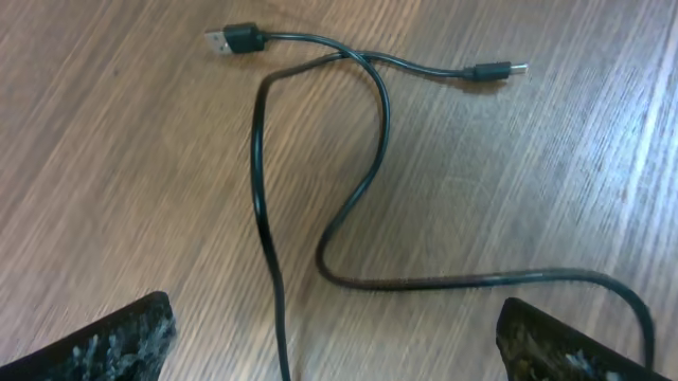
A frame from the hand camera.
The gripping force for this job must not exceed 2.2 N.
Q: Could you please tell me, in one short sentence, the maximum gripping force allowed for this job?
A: The maximum gripping force allowed is 2.2 N.
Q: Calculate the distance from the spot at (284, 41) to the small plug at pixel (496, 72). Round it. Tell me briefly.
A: Roughly 11cm in a straight line.
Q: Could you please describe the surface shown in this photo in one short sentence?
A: It is a brown surface with a wood-grain look.
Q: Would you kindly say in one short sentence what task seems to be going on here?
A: The gripper seems to be getting ready to handle or untangle a black cable.
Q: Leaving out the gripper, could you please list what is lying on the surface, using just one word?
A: Cable
